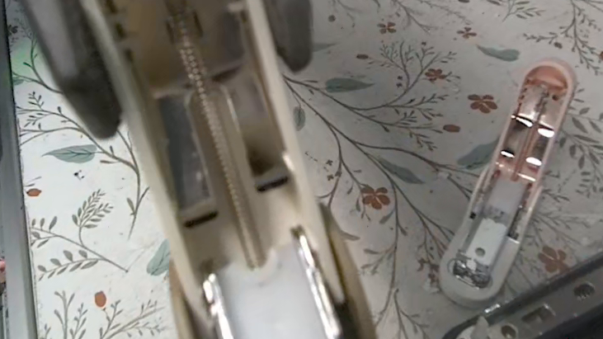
Sweeping the cream stapler @ (186, 115) away from the small pink stapler @ (508, 185) means moving it which way in the image, left or right?
(A) right (B) left
(B)
Would the cream stapler @ (186, 115) take up more of the picture if it were relocated to the small pink stapler @ (508, 185)'s position?
(A) no (B) yes
(A)
If both were identical tools, which would look larger to this wrist camera, the small pink stapler @ (508, 185) or the cream stapler @ (186, 115)?
(A) the cream stapler (B) the small pink stapler
(A)
Which side of the small pink stapler @ (508, 185), left or right from the camera's view, is farther from the cream stapler @ (186, 115) for a hand to reach in?
(A) right (B) left
(A)
